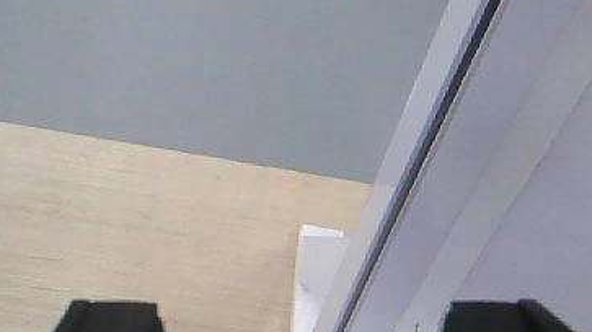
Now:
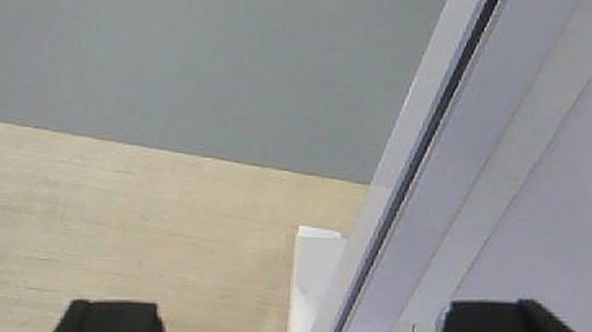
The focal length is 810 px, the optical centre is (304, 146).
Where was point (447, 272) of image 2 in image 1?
[450, 272]
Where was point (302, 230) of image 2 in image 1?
[305, 229]
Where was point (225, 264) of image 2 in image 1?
[228, 263]
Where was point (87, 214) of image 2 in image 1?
[90, 213]
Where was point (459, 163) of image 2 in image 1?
[461, 163]
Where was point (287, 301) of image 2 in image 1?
[290, 301]
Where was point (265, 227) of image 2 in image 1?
[268, 226]
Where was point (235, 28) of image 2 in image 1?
[238, 27]
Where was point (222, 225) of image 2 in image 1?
[225, 224]
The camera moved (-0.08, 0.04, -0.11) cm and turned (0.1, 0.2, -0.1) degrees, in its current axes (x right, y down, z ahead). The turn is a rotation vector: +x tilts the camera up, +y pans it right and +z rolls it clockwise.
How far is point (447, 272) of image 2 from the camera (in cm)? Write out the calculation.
Same point in image 1: (450, 272)
Lens distortion: small
With the camera's turn undone = (450, 272) rotated by (-0.1, -0.2, 0.1) degrees = (447, 274)
Shift in y = 274 - 272 = 2 px, too small to triangulate
Estimated depth ≈ 54.6 cm
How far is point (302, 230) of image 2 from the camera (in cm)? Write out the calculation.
Same point in image 1: (305, 229)
Lens distortion: small
With the camera's turn undone = (305, 229) rotated by (-0.1, -0.2, 0.1) degrees = (302, 230)
Shift in x = 302 - 302 = 0 px, too small to triangulate
Estimated depth ≈ 138.6 cm
